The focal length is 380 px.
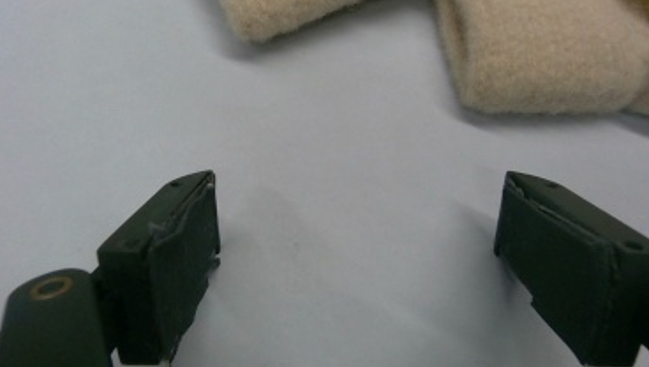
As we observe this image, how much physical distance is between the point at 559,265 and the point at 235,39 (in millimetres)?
127

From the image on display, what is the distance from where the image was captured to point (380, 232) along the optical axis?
0.109 m

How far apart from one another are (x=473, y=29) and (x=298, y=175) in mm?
73

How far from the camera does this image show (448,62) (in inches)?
5.43

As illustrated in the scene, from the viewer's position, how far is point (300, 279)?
10.3 centimetres

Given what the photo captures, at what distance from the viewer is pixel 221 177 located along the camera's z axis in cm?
11.8

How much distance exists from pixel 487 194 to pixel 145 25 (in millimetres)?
140

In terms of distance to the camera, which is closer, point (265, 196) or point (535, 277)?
point (535, 277)

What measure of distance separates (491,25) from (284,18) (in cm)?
6.8

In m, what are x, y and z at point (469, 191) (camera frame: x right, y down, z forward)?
(0.044, 0.002, 0.115)

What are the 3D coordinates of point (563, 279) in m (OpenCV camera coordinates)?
(0.043, 0.017, 0.069)

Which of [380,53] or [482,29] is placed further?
[380,53]

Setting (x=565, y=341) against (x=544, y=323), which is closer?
(x=565, y=341)

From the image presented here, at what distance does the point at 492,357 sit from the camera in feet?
0.311

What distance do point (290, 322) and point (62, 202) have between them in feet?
0.253

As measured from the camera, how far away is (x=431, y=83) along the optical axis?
13.4 cm

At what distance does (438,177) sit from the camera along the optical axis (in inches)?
4.61

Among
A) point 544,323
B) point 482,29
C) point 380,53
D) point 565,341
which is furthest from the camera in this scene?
point 380,53

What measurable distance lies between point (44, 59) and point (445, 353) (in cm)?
16.6

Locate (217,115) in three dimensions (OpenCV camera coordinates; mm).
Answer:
(-36, -23, 128)

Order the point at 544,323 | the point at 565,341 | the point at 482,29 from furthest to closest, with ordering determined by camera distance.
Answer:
the point at 482,29 > the point at 544,323 > the point at 565,341

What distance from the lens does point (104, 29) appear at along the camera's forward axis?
147 millimetres

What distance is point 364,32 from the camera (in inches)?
5.73
